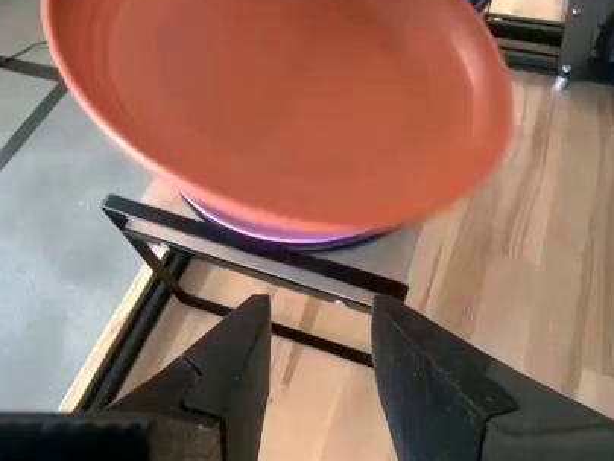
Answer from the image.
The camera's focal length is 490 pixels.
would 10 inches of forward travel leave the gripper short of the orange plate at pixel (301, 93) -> Nope.
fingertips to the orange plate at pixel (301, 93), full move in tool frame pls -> Left: 0.1 inches; up: 1.5 inches; forward: 5.4 inches.
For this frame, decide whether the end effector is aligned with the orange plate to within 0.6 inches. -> Nope.
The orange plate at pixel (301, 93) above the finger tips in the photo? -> Yep.
